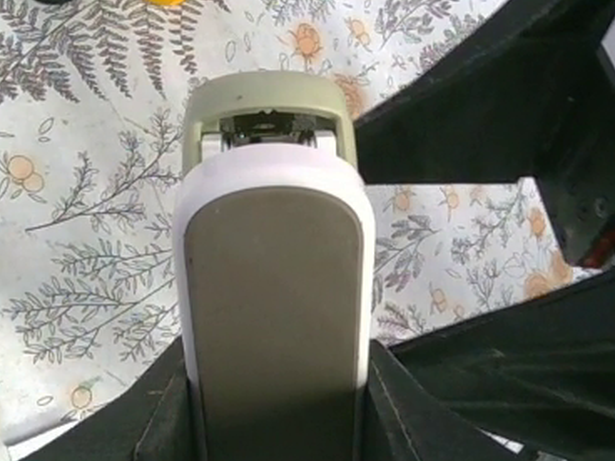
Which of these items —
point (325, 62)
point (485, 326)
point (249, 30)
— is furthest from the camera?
point (325, 62)

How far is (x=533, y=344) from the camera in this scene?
15.5 cm

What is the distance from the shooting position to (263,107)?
0.371 feet

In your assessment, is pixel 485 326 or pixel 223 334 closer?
pixel 223 334

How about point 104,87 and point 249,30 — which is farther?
point 249,30

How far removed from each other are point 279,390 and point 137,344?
0.198 metres

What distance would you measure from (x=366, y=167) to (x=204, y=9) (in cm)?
17.5

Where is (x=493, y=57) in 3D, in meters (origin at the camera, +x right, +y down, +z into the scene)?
(0.052, -0.048, 0.202)

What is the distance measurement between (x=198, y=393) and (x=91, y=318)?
18.8cm

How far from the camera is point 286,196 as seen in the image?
0.098 meters

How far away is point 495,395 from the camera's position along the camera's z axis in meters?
0.175

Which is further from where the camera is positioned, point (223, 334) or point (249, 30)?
point (249, 30)

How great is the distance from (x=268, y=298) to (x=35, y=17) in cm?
24.5

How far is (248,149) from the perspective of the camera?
101 mm

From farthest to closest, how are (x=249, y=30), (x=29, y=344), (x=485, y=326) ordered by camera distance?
(x=249, y=30) → (x=29, y=344) → (x=485, y=326)

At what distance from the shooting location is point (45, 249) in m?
0.282

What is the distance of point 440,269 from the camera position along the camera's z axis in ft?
1.427

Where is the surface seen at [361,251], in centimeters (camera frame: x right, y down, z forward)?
(0.8, 0.3, 10.3)

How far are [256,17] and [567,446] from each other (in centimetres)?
27.6

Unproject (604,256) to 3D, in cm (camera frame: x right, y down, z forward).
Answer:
(8.7, 0.8, 21.3)

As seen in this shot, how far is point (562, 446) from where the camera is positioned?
181 mm

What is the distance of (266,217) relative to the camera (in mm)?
99

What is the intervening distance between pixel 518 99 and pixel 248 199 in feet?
0.462
